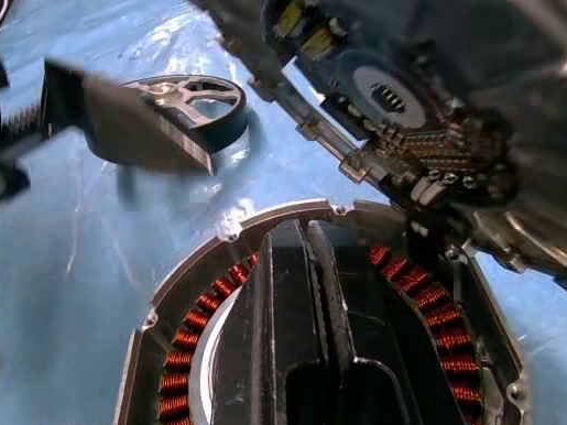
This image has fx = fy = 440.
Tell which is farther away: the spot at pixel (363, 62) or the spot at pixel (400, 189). Of the spot at pixel (363, 62) and the spot at pixel (400, 189), the camera is farther from the spot at pixel (400, 189).
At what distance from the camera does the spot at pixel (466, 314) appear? The spot at pixel (466, 314) has a depth from the camera of 11.2 cm.
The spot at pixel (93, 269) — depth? From the viewpoint of this photo, the spot at pixel (93, 269) is 18.4 cm away.
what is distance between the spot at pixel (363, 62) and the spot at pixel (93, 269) The distance of the spot at pixel (363, 62) from the spot at pixel (93, 269) is about 15.3 cm.
